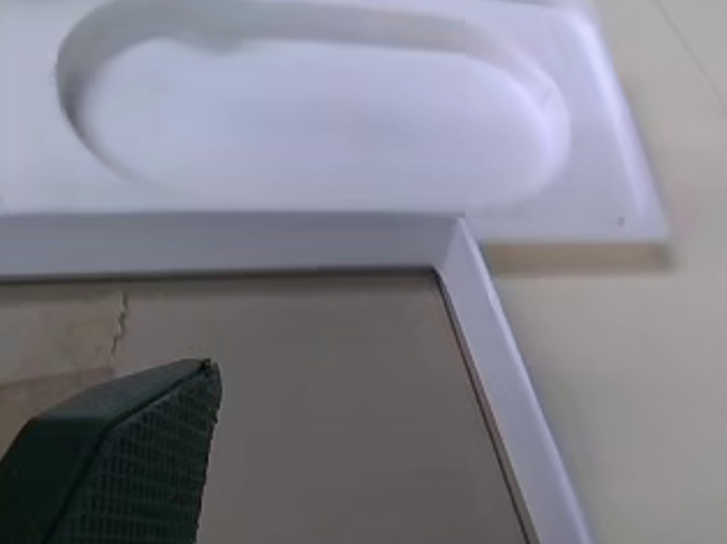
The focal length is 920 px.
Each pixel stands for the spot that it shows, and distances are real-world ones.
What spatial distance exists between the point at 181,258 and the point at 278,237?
0.023m

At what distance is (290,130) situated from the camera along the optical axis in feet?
0.865

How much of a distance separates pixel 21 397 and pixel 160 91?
0.335 feet

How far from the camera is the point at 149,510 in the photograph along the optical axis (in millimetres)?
82

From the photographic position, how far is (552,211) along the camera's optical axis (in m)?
0.266

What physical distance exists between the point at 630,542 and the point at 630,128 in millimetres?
149

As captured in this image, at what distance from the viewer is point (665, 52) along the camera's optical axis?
344 mm

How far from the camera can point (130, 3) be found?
0.279 m

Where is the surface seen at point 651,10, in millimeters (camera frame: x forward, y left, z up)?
(363, -116, 105)

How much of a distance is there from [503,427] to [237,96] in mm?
124

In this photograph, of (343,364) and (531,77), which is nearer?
(343,364)

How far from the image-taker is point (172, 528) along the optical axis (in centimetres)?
8.8

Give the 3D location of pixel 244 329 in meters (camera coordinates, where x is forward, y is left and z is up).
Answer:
(0.216, 0.027, -0.014)

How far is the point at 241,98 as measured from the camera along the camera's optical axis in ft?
0.877

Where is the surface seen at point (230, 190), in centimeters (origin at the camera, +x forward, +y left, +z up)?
(24.4, 3.4, 2.1)

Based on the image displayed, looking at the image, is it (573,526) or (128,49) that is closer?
(573,526)

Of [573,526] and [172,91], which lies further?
[172,91]

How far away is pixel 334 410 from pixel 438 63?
0.469ft

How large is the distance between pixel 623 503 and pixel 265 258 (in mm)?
104

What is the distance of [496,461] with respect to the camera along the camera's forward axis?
0.206 m

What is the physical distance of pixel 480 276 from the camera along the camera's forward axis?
8.98 inches
